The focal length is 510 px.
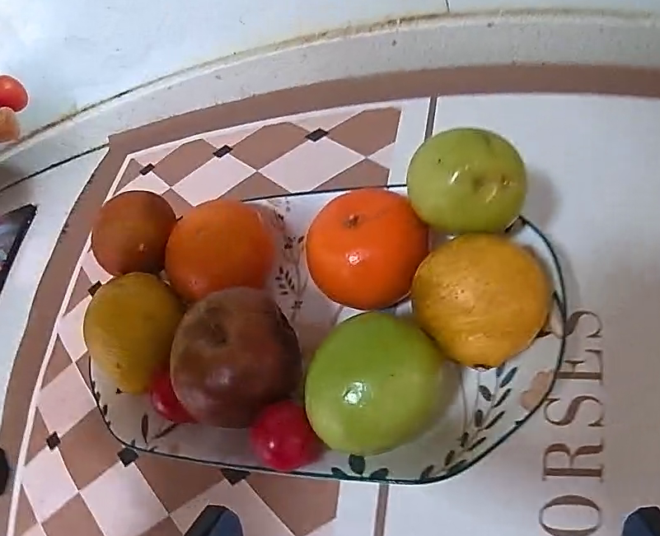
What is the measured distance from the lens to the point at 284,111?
40.2cm

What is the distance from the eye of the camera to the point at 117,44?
1.316 feet

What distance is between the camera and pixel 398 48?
362mm

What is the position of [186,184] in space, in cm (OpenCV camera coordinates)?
(-11.7, -7.0, 39.8)

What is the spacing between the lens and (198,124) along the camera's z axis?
0.438 meters

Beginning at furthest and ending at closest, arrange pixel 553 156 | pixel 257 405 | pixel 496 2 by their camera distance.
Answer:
pixel 496 2 → pixel 553 156 → pixel 257 405

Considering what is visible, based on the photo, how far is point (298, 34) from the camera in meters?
0.380

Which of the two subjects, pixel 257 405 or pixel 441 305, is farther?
pixel 257 405

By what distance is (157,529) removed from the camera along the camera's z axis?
0.252m

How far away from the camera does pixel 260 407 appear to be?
0.220 m

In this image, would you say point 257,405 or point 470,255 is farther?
point 257,405

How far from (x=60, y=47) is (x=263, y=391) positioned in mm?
399

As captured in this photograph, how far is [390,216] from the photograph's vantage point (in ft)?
0.771

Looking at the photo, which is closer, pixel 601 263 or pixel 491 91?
pixel 601 263

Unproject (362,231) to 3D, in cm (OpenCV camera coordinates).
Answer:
(1.5, -1.7, 23.4)

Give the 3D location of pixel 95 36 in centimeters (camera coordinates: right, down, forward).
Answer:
(-21.8, -21.6, 39.2)

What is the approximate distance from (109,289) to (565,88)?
0.321 m

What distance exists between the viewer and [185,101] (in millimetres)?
441

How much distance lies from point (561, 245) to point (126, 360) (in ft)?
0.793

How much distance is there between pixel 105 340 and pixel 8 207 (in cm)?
41.8

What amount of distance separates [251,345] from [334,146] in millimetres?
188

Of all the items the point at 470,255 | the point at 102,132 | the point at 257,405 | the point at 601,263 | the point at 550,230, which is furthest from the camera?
the point at 102,132

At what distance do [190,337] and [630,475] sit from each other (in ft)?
0.689
